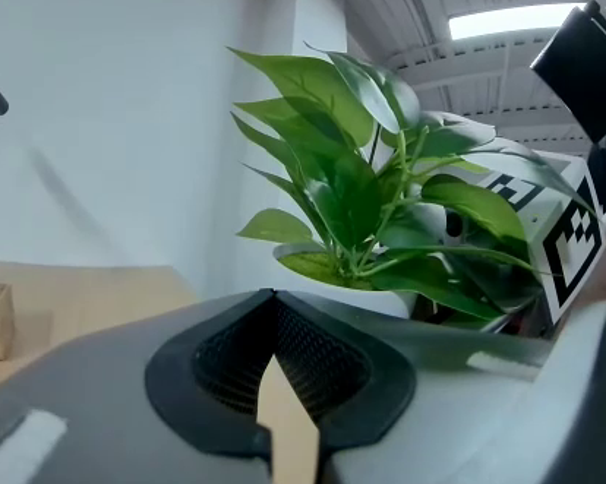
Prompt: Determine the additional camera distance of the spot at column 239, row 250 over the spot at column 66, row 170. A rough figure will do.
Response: 54 centimeters behind.

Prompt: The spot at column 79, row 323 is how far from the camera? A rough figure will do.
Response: Its depth is about 29 centimeters.

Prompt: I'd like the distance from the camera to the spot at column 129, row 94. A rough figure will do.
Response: I'd estimate 48 centimeters.

